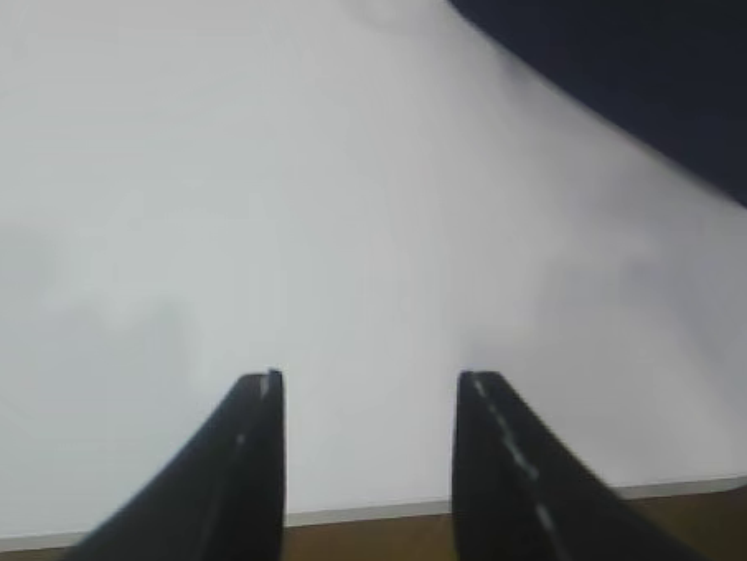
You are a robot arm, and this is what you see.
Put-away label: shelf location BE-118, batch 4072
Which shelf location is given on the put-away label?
BE-118
Sideways move to line up with the point at (685, 32), please. (Unit: cm)
Right 13.5 centimeters.
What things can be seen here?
A white surface, two dark gripper fingers, a very dark area at the top right, and a strip of brown at the bottom.
tcp to the point at (685, 32) along the approach axis, how far
(Unit: cm)
About 24.7 centimeters.
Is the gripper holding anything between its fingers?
No, nothing.
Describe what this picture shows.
Two dark gripper fingers reach over a mostly bare white surface, with a very dark shape in the top right corner and brown along the bottom edge.
